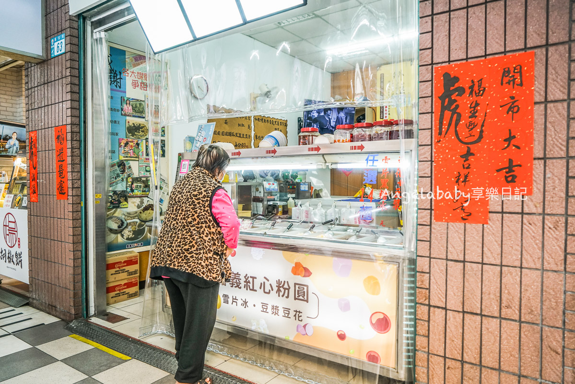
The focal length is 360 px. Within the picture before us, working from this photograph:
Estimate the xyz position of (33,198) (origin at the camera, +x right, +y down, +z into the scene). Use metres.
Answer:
(-2.80, 0.07, 3.95)

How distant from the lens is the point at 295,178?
11.9 feet

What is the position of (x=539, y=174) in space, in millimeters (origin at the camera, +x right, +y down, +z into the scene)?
(1093, -78, 1550)

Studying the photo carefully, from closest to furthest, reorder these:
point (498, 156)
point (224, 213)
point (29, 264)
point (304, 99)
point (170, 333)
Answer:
point (498, 156)
point (224, 213)
point (304, 99)
point (170, 333)
point (29, 264)

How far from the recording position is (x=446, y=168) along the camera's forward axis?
5.75 ft

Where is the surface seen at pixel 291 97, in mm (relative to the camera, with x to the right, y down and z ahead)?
(31, -689, 2604)

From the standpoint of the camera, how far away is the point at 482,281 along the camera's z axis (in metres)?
1.68

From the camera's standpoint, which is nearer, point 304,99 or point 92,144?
point 304,99

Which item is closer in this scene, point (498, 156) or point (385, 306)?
point (498, 156)

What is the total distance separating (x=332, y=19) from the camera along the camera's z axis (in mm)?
2365

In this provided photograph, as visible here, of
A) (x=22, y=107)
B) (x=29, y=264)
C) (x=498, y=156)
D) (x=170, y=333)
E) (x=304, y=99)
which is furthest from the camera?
(x=22, y=107)

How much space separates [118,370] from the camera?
261cm

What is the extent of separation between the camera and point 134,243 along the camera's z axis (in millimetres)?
4512

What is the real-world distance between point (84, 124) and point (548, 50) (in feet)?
12.1

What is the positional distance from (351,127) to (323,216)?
0.89 meters

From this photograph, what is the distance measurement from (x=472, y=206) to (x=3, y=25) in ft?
13.8

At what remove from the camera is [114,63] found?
4.33m

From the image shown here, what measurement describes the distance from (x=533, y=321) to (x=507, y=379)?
1.01ft

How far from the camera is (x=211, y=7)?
8.52ft

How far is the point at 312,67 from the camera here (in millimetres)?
2521

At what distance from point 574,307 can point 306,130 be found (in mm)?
1956

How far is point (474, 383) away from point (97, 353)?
8.96ft

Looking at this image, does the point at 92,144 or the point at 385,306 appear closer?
the point at 385,306
